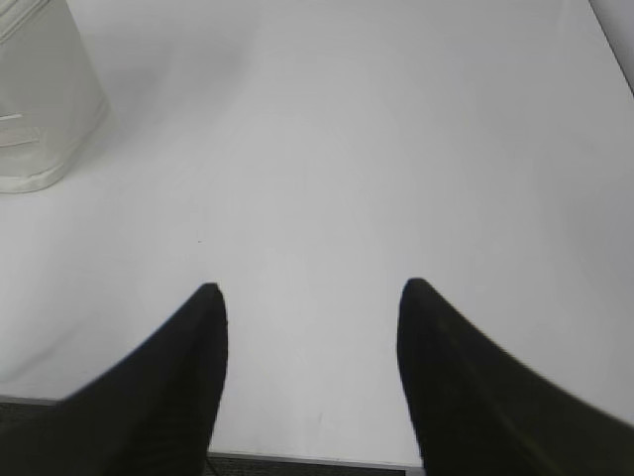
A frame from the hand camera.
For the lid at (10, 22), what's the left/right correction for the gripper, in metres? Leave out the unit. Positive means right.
-0.200
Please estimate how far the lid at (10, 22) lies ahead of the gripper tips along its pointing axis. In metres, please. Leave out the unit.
0.261
